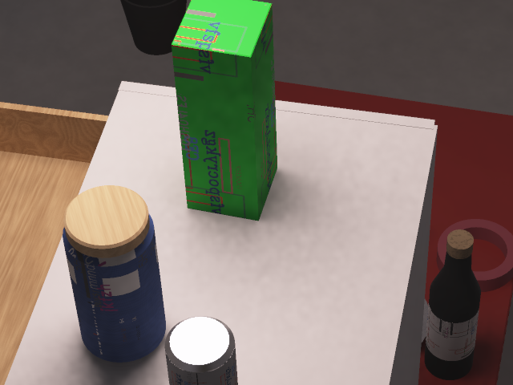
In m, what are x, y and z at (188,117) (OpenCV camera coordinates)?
(-0.059, -0.065, 1.347)

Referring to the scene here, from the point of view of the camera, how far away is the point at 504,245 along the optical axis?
79.97 inches

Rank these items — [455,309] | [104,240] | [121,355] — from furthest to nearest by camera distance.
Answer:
[455,309], [121,355], [104,240]

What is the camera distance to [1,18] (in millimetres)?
3339

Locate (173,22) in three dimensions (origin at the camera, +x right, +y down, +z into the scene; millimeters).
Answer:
(-106, -216, 1977)

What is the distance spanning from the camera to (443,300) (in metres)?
1.808

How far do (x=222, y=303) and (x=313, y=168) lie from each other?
0.181m

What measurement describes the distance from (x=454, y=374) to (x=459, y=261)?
0.197m

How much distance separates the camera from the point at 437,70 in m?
3.186

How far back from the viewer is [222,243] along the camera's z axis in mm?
1408

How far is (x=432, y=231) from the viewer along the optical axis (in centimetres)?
207.5

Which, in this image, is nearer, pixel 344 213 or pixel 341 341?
pixel 341 341

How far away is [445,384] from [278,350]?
24.73 inches

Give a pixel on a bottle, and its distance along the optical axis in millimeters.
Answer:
(453, 311), 1810 millimeters

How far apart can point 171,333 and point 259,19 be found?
291mm

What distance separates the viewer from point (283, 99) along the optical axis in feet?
7.400

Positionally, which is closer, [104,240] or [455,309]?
[104,240]

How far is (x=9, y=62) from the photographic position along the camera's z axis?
127.70 inches
